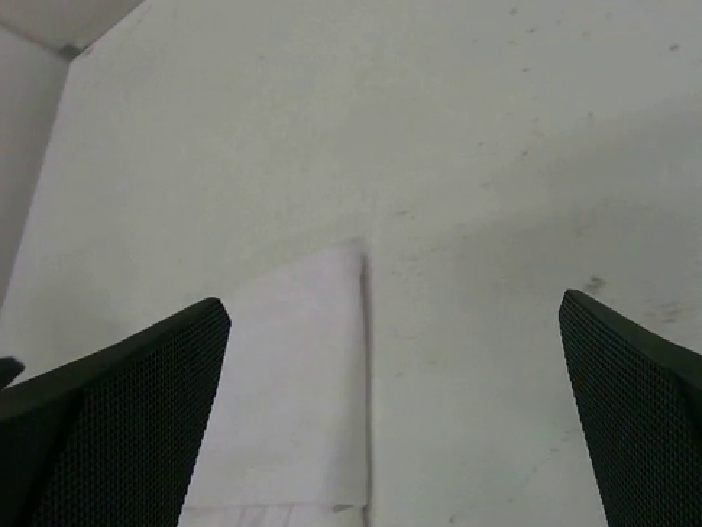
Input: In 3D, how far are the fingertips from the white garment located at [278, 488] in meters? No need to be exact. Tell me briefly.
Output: Looks like 0.21 meters.
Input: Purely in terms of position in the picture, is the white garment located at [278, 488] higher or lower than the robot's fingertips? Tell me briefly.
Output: The white garment located at [278, 488] is lower in the picture.
